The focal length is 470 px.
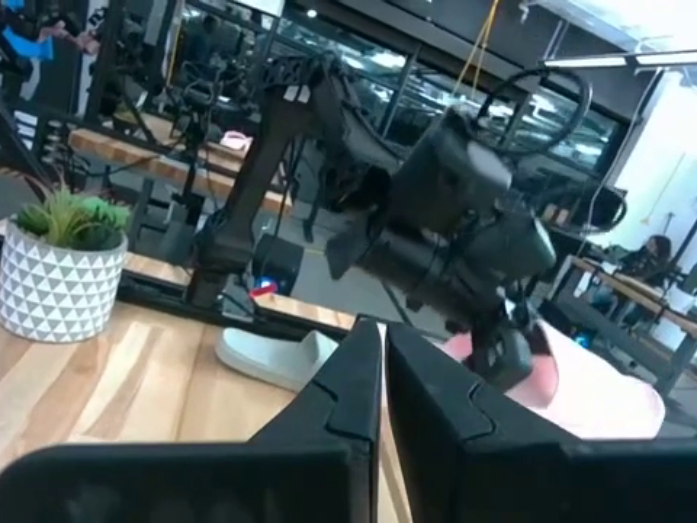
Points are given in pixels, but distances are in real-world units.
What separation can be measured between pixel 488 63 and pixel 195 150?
156.76 inches

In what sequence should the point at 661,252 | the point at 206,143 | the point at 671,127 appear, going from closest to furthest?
the point at 206,143 < the point at 661,252 < the point at 671,127

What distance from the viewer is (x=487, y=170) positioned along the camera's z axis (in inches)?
12.21

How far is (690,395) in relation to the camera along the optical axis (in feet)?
11.096

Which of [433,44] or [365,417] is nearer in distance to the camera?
[365,417]

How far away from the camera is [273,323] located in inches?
31.23

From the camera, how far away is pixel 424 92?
4.923m

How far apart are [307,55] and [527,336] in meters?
0.376

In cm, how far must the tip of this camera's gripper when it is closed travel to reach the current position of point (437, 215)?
23.3

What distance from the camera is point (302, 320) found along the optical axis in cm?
84.7

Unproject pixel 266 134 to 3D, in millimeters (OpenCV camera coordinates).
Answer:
(-105, -163, 609)

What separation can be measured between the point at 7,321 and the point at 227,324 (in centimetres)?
29.2

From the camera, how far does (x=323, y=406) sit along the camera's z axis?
67 mm

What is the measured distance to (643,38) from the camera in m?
4.241

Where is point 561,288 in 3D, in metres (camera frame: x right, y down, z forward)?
(1.688, 0.213, 3.754)

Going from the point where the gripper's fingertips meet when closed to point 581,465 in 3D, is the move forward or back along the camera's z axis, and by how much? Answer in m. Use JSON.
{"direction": "back", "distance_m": 0.074}

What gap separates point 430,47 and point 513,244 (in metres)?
5.039

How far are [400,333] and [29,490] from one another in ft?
0.235

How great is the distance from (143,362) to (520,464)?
0.635m

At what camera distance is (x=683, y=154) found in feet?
14.112

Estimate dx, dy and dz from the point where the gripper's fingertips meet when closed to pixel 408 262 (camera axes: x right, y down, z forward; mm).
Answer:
(34, -17, 244)

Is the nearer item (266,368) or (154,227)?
(266,368)

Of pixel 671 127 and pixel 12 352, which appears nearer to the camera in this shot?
pixel 12 352

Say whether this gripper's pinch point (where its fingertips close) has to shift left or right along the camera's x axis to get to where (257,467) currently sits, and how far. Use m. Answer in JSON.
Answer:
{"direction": "left", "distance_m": 0.017}

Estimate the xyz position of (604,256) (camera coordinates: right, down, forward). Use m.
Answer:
(1.976, -0.039, 3.639)

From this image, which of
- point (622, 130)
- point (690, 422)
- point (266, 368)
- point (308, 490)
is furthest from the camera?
point (622, 130)

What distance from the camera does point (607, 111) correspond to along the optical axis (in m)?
4.828
